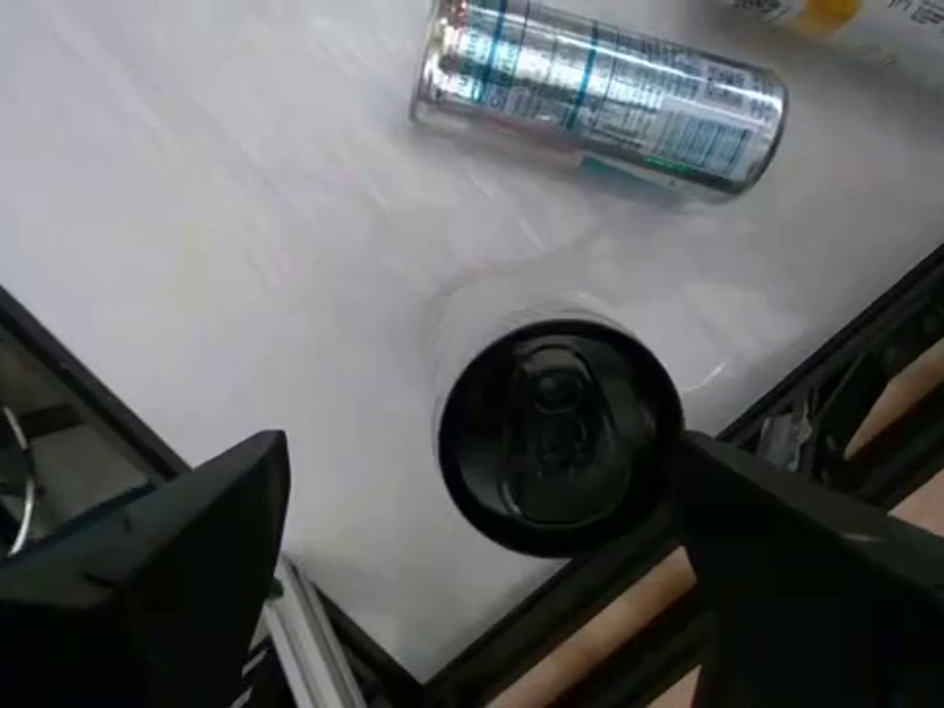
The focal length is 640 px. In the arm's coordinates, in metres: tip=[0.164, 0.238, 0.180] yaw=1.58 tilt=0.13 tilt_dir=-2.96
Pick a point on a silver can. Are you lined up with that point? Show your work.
Silver can: pixel (596, 99)
Spot straight below the gripper: (477, 413)
Gap right in the picture: about 0.048 m
Gap up in the picture: about 0.081 m
Picture right, in the arm's axes = (cos(yaw), sin(yaw)) = (cos(1.58), sin(1.58)) = (-0.009, 1.000)
Picture up, in the arm's axes = (-sin(yaw), cos(yaw)) = (-1.000, -0.009)
Move = gap right * picture right + gap up * picture up = 0.048 * (-0.009, 1.000) + 0.081 * (-1.000, -0.009) = (-0.081, 0.047) m
New position = tip + move = (0.164, 0.238) + (-0.081, 0.047) = (0.083, 0.285) m
Length of the move = sqrt((-0.081)^2 + 0.047^2) = 0.094 m
Lined up (within 0.02 m)? 0.094 >= 0.02, so no
